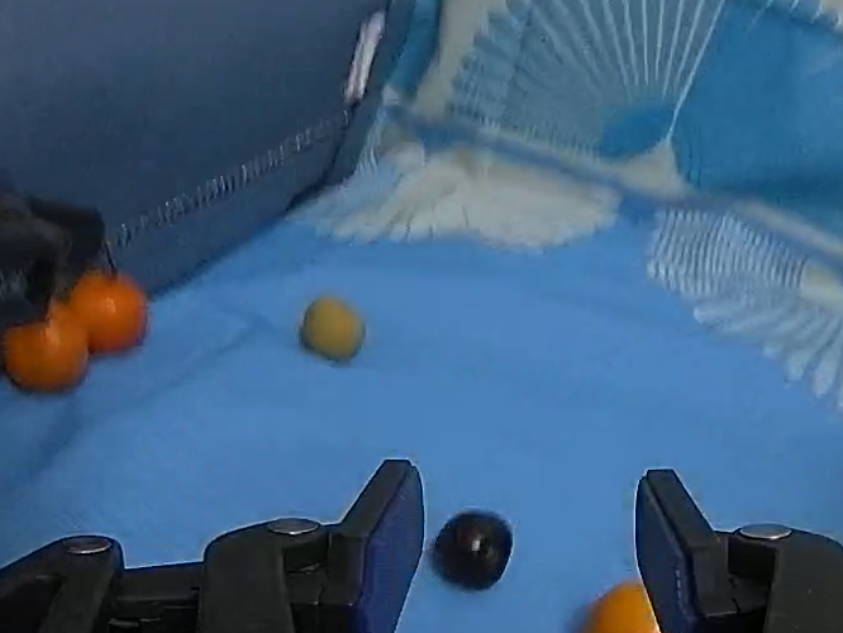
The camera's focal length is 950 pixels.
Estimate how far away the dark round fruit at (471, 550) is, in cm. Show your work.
Actual size ≈ 3.0 cm
Endpoints: (454, 585), (491, 511)
Size in pixels = √((491 - 454)² + (585 - 511)²) = 83 px
Depth = focal length · actual size / size in pixels = 950 · 3.0 / 83 = 34.3 cm
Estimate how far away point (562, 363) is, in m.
0.454
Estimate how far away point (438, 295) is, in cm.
48.7
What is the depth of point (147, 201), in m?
0.428
